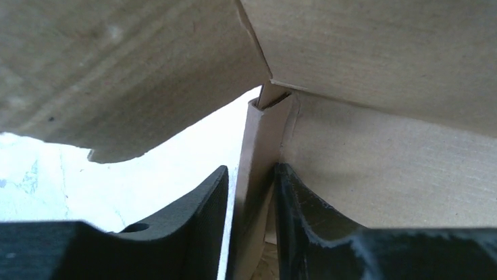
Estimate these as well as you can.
Q1. Tell me the sideways offset of the cardboard sheet at (406, 172) relative to the end effector. Use inches. Leave out the unit. Count left as positive.
A1. -2.9

